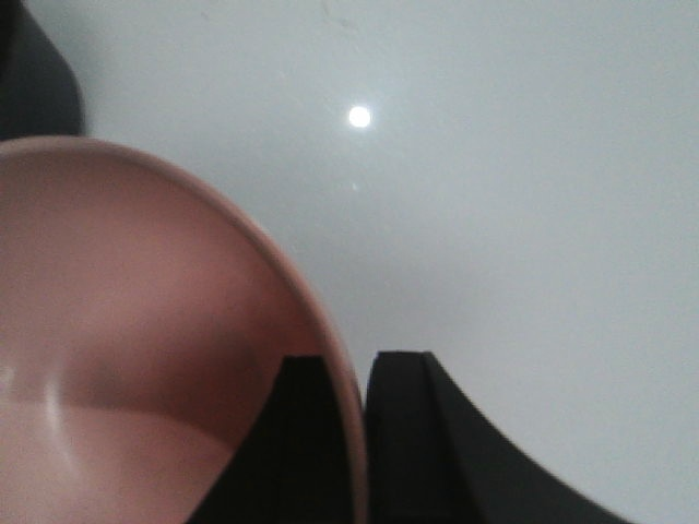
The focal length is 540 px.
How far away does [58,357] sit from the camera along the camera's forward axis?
0.489 feet

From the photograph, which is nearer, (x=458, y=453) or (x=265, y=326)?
(x=458, y=453)

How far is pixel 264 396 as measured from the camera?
0.15 m

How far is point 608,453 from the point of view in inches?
10.57

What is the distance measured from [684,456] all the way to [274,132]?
276 mm

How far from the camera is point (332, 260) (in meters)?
0.29

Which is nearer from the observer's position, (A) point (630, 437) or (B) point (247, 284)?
(B) point (247, 284)

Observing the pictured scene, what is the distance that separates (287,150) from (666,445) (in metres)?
0.25

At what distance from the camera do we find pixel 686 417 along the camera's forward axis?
27.3 centimetres

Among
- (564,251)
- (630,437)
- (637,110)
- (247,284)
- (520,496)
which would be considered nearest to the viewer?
(520,496)

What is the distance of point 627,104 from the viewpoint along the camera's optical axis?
12.74 inches

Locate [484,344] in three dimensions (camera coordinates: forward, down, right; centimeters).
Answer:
(28.3, 5.0, 7.2)

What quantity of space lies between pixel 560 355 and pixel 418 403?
8.19 inches

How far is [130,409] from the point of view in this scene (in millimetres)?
153

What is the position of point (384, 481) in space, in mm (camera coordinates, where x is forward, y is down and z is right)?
(82, 35, 6)

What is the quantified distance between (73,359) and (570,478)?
0.764 ft

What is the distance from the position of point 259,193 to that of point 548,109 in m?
0.18

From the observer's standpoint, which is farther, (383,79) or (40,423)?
(383,79)

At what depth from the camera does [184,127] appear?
1.044 feet

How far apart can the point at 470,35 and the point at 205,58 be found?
0.17 metres

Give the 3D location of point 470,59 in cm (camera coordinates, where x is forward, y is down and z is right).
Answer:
(33.3, -11.7, 7.6)

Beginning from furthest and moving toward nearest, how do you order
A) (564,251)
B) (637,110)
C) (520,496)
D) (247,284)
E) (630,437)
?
1. (637,110)
2. (564,251)
3. (630,437)
4. (247,284)
5. (520,496)

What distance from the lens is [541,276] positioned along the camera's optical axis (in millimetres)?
294
